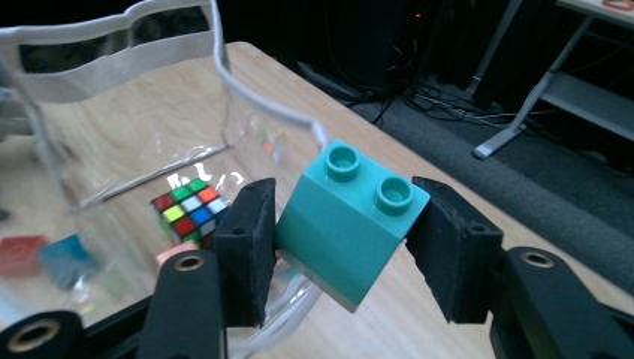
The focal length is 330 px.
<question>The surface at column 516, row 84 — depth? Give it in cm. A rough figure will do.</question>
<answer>188 cm</answer>
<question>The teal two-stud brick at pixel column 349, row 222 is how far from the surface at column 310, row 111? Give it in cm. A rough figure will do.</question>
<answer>50 cm</answer>
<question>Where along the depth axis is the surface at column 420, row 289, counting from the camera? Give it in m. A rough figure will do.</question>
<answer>0.35 m</answer>
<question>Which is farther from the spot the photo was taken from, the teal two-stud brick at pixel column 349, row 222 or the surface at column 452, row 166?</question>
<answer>the surface at column 452, row 166</answer>
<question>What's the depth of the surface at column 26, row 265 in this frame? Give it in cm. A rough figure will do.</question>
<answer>30 cm</answer>
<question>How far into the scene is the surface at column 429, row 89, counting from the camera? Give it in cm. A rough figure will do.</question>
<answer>206 cm</answer>
